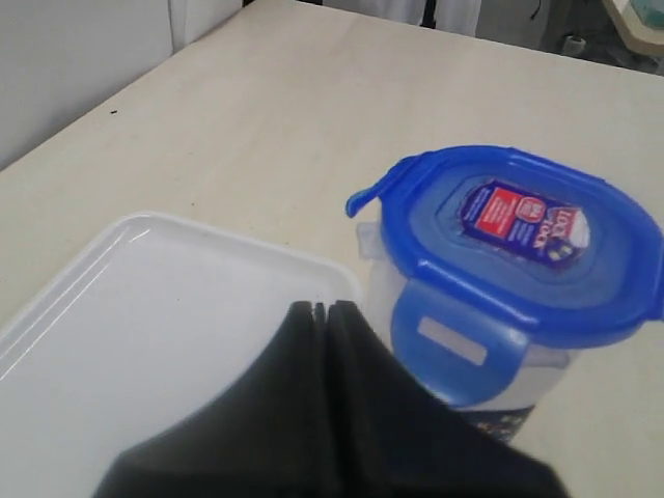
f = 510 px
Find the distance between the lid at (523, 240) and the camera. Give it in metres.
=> 0.149 m
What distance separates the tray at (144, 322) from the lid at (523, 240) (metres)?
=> 0.259 m
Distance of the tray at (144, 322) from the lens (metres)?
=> 0.330 m
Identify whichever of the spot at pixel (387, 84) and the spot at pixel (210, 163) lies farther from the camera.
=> the spot at pixel (387, 84)
